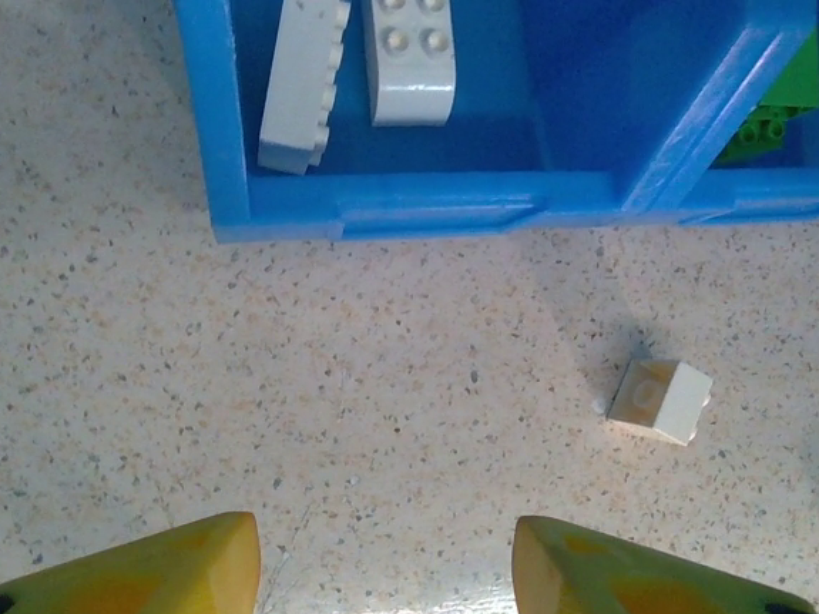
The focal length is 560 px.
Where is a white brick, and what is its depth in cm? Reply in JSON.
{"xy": [658, 398], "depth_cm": 23.2}
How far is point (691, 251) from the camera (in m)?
0.269
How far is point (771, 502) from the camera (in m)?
0.277
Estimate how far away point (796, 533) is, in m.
0.280
